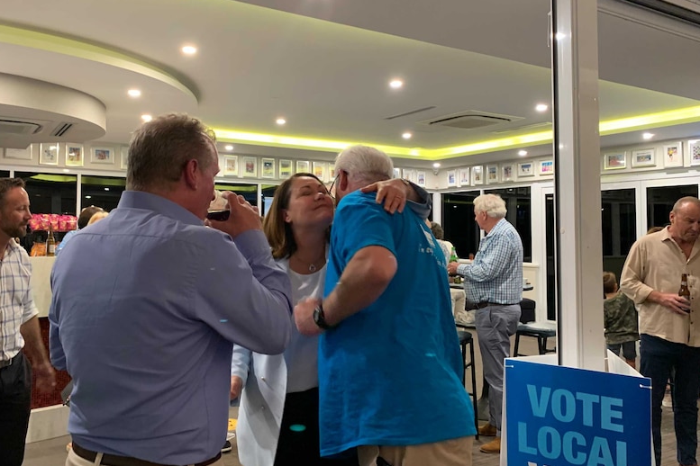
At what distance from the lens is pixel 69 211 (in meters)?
7.28

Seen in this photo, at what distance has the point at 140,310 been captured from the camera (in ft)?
3.29

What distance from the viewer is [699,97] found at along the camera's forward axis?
4.57 meters

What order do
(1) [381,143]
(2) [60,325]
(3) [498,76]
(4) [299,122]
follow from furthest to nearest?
(1) [381,143] > (4) [299,122] > (3) [498,76] > (2) [60,325]

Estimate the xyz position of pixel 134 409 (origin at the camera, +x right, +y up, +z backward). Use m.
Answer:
(-0.40, -0.33, -1.00)

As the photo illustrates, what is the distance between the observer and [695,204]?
3.10m

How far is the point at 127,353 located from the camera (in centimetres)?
101

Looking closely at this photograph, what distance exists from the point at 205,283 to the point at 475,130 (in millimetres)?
6715

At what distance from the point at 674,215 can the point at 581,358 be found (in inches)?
79.5

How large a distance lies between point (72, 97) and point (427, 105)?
3423mm

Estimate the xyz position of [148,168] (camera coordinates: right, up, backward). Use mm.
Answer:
(-398, 127, -1076)

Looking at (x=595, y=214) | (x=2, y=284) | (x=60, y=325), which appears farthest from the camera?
(x=2, y=284)

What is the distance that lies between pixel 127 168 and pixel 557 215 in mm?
1195

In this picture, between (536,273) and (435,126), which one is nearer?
(435,126)

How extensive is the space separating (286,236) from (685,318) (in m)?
2.48

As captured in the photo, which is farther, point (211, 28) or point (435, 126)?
point (435, 126)

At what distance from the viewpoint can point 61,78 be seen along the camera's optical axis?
14.2ft

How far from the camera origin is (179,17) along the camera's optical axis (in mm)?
3517

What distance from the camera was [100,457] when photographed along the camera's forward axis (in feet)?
3.38

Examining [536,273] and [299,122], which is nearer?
[299,122]

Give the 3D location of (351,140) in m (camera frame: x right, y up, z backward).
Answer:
(0.02, 1.38, -8.25)

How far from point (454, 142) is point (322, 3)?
19.5ft

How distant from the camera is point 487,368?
12.4ft
